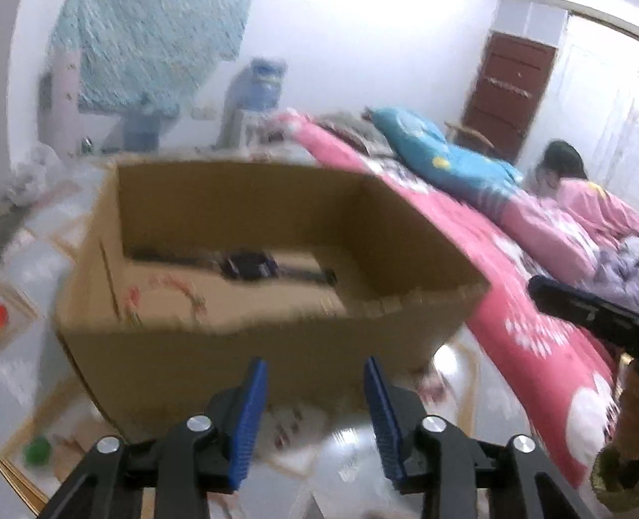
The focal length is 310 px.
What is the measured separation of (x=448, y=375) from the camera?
27.1 centimetres

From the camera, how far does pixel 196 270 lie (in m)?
0.30

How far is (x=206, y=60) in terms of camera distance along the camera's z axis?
61.70 inches

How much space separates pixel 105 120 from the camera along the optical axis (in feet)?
4.81

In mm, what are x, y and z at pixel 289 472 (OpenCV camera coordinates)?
(-19, 138, 166)

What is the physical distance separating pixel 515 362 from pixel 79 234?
551mm

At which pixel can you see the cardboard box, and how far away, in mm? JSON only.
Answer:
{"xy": [260, 275], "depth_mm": 302}

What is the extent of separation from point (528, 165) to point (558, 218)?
1870 mm

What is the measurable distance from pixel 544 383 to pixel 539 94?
8.855 ft

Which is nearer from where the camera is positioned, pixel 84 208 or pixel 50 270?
pixel 50 270

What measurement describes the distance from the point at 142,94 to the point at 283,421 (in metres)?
2.06

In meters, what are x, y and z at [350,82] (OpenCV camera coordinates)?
(0.231, -1.307, 1.991)

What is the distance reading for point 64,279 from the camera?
9.22 inches

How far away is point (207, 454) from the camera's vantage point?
0.06 metres

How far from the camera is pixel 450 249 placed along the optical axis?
0.845 ft

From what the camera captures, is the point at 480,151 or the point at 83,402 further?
the point at 480,151

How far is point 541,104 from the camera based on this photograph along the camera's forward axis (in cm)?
182.2

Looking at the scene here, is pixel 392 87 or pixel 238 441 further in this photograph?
pixel 392 87
